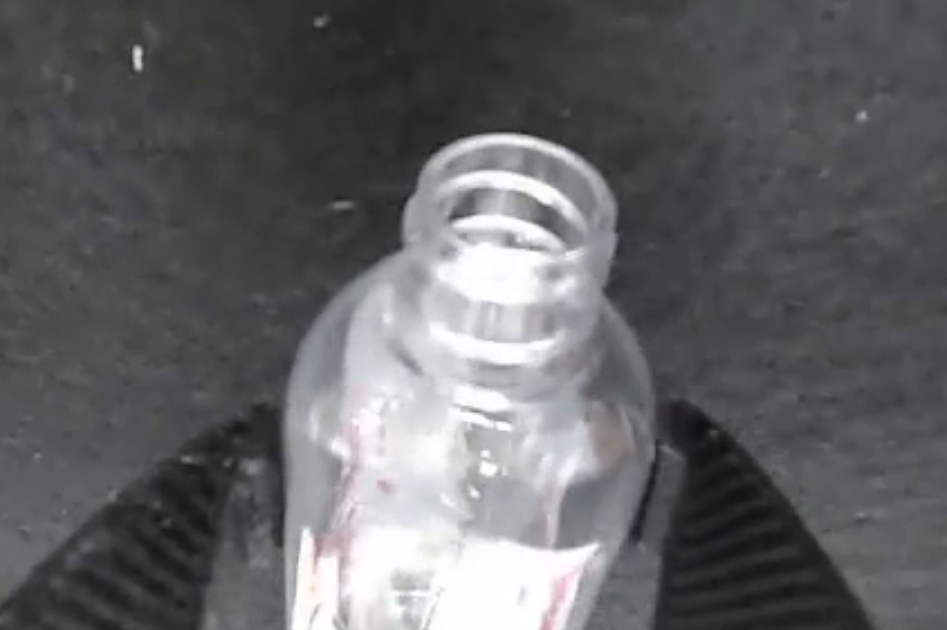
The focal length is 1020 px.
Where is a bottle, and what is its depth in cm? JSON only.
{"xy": [472, 404], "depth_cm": 10.7}
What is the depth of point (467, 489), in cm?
10.9
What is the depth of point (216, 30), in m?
0.11
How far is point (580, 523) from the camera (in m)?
0.11
